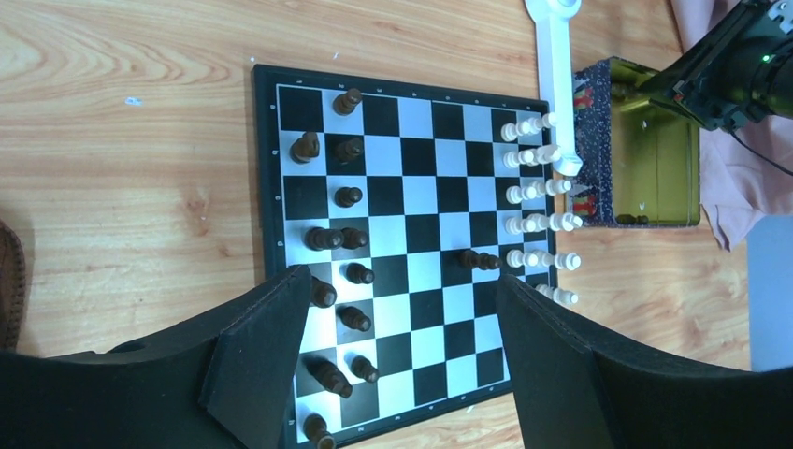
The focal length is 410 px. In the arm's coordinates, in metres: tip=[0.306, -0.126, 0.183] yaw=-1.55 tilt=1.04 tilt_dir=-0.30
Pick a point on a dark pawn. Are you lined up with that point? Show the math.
Dark pawn: at (323, 238)
Going straight down, the gripper lands at: (295, 268)
Error right in the image ~ 0.008 m
Error up in the image ~ 0.021 m
Image right, in the arm's axes = (cos(yaw), sin(yaw)) = (cos(-1.55), sin(-1.55)) = (0.021, -1.000)
Image up, in the arm's axes = (-sin(yaw), cos(yaw)) = (1.000, 0.021)
Move = error right * image right + error up * image up = 0.008 * (0.021, -1.000) + 0.021 * (1.000, 0.021) = (0.021, -0.008) m
New position = tip + move = (0.306, -0.126) + (0.021, -0.008) = (0.327, -0.134) m
Distance to move = sqrt(0.021**2 + (-0.008)**2) = 0.022 m
Lined up (within 0.02 m)? 0.022 >= 0.02, so no
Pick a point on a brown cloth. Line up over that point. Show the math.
Brown cloth: at (12, 256)
Going straight down, the gripper lands at: (295, 268)
Error right in the image ~ -0.157 m
Error up in the image ~ 0.005 m
Image right, in the arm's axes = (cos(yaw), sin(yaw)) = (cos(-1.55), sin(-1.55)) = (0.021, -1.000)
Image up, in the arm's axes = (-sin(yaw), cos(yaw)) = (1.000, 0.021)
Move = error right * image right + error up * image up = -0.157 * (0.021, -1.000) + 0.005 * (1.000, 0.021) = (0.002, 0.157) m
New position = tip + move = (0.306, -0.126) + (0.002, 0.157) = (0.308, 0.031) m
Distance to move = sqrt(0.002**2 + 0.157**2) = 0.157 m
Lined up to begin with (within 0.02 m)? 0.157 >= 0.02, so no
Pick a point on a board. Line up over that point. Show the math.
Board: at (433, 178)
Going straight down, the gripper lands at: (295, 268)
Error right in the image ~ 0.108 m
Error up in the image ~ 0.077 m
Image right, in the arm's axes = (cos(yaw), sin(yaw)) = (cos(-1.55), sin(-1.55)) = (0.021, -1.000)
Image up, in the arm's axes = (-sin(yaw), cos(yaw)) = (1.000, 0.021)
Move = error right * image right + error up * image up = 0.108 * (0.021, -1.000) + 0.077 * (1.000, 0.021) = (0.079, -0.106) m
New position = tip + move = (0.306, -0.126) + (0.079, -0.106) = (0.385, -0.232) m
Distance to move = sqrt(0.079**2 + (-0.106)**2) = 0.132 m
Lined up to begin with (within 0.02 m)? 0.132 >= 0.02, so no
